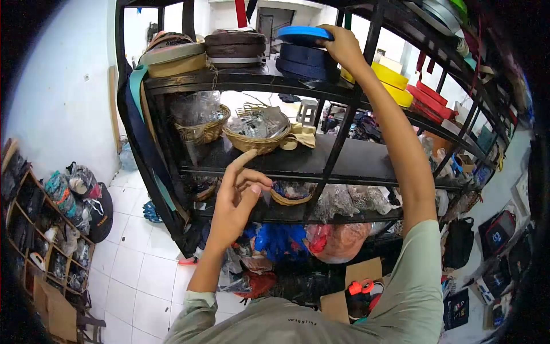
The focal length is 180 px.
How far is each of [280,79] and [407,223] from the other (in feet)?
1.166

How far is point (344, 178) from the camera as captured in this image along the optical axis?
21.57 inches

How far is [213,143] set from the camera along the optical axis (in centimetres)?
57.3

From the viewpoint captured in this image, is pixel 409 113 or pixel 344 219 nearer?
pixel 409 113

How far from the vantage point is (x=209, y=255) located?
27.1 centimetres

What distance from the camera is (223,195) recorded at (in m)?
0.254

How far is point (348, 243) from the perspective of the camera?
0.810 m

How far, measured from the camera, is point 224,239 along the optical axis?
0.831 feet

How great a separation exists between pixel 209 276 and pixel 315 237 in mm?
573

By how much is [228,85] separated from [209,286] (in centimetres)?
41.9

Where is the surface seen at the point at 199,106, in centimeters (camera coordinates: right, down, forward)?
(-24.6, -24.7, 52.1)

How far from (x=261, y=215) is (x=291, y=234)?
0.528ft

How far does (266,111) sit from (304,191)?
33.7 centimetres

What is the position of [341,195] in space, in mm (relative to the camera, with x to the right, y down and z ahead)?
(314, 69, 769)

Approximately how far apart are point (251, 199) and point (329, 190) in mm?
505

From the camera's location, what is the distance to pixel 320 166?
0.554 m

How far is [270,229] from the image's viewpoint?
2.484ft

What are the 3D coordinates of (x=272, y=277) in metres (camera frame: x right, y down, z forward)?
(-0.006, 0.777, 1.260)

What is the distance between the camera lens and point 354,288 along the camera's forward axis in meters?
0.768
